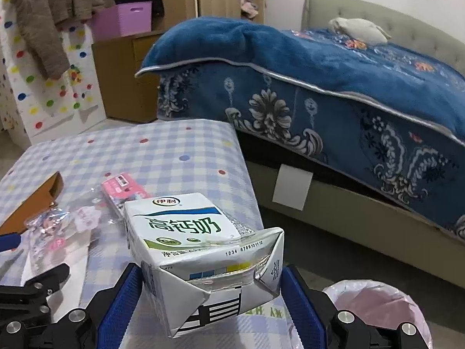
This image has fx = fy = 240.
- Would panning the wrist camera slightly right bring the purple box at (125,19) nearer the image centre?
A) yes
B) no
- B
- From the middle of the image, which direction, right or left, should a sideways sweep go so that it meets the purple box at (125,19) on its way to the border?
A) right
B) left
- B
